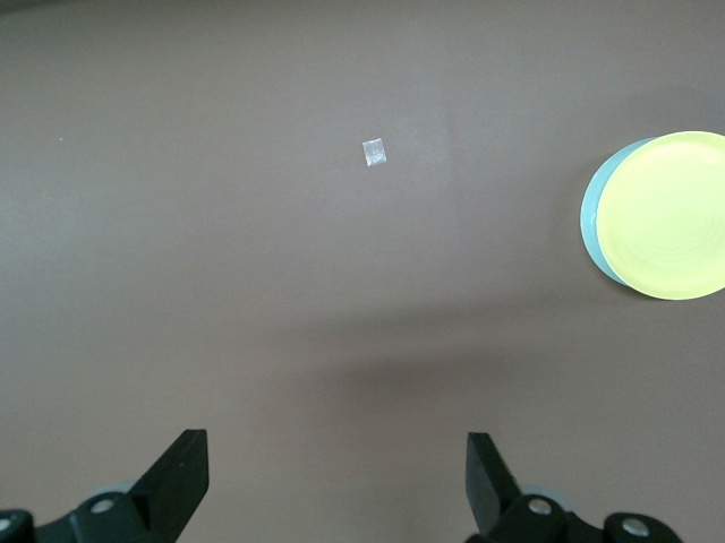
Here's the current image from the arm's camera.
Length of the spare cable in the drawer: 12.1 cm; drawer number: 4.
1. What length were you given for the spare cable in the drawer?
The spare cable's length was given as 12.1 cm.
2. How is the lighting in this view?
The lighting is soft and rather dim on the surface, with faint shadows and a mild sheen.
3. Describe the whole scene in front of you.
My two black gripper fingers reach in from the bottom corners over a mostly empty, grey-brown surface. At the right edge, a round yellow-green item sits over a light blue one that peeks out on its left side. A small, shiny, pale square patch lies above the middle of the view.
4. Depth of pixel column 242, row 498 from the viewer? Roughly is fine. Answer in a sentence.
Pixel column 242, row 498 lies at roughly 621 mm from the camera.
5. Which is nearer to us in this shot, the yellow disc at column 664, row 216 or pixel column 30, row 278? Answer in a sentence.
Of the yellow disc at column 664, row 216 and pixel column 30, row 278, the camera is closer to the yellow disc at column 664, row 216.
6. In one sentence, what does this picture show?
It shows a plain grey-brown surface with a yellow-green round item over a light blue one at the right, a small shiny patch near the top, and two black gripper fingers at the bottom.
